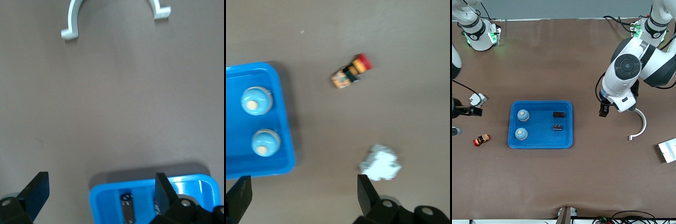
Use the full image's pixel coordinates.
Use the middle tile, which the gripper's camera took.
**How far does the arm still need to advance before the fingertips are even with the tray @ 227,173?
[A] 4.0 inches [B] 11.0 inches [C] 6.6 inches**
[B]

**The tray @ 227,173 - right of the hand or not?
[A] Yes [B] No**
[B]

